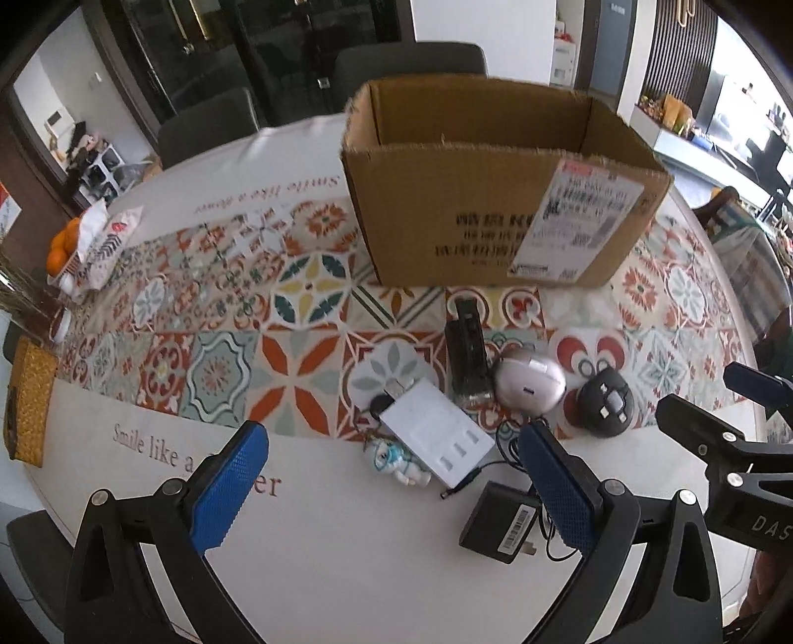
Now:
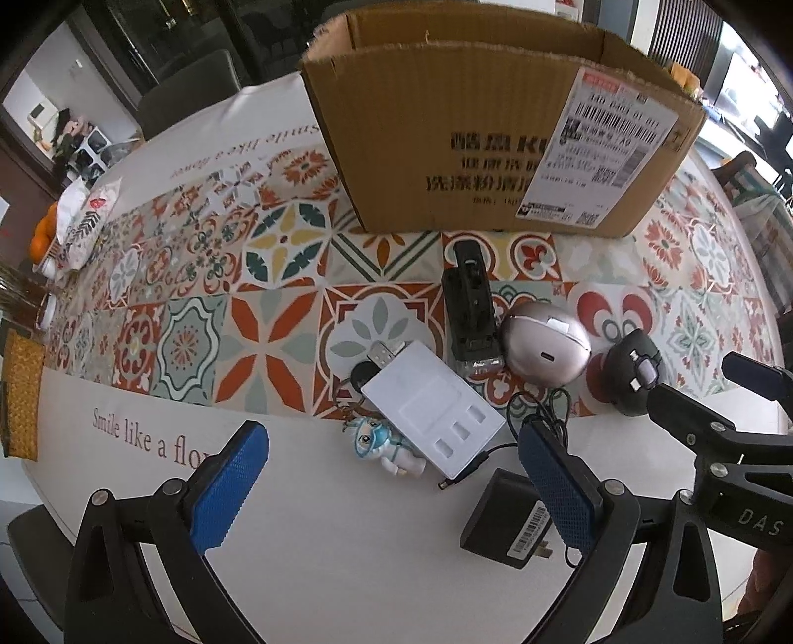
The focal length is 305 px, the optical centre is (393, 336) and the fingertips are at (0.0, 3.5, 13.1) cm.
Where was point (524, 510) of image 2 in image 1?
[511, 513]
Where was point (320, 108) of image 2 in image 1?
[355, 189]
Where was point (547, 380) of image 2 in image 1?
[529, 410]
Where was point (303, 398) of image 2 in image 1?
[328, 424]
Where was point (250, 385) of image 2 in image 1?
[280, 411]
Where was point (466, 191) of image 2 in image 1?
[466, 256]
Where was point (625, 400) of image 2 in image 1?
[597, 425]
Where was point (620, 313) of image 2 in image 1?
[595, 353]
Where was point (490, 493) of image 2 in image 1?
[483, 501]
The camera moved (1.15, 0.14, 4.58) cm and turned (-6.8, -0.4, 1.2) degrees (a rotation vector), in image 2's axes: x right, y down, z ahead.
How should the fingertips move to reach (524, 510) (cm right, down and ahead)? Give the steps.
Match in image 1: (511, 513)
Lens distortion: too large to triangulate
Depth by eye ≈ 13.3 cm
Right of the camera ≈ 7.0 cm
Down from the camera ≈ 9.2 cm
From the fingertips = (right, down, depth) - fingertips = (7.0, 9.2, 13.3) - (0.0, 3.5, 13.1) = (7.0, 5.7, 0.2) cm
Would the fingertips close on that exact spot? no
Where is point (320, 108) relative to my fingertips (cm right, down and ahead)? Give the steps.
Match in image 1: (355, 189)
Lens distortion: too large to triangulate
Depth by eye ≈ 11.7 cm
Right of the camera ≈ -3.6 cm
Down from the camera ≈ -11.4 cm
From the fingertips = (right, down, depth) - fingertips = (-3.6, -11.4, 11.7) - (0.0, 3.5, 13.1) = (-3.6, -14.9, -1.4) cm
Would the fingertips close on that exact spot? no
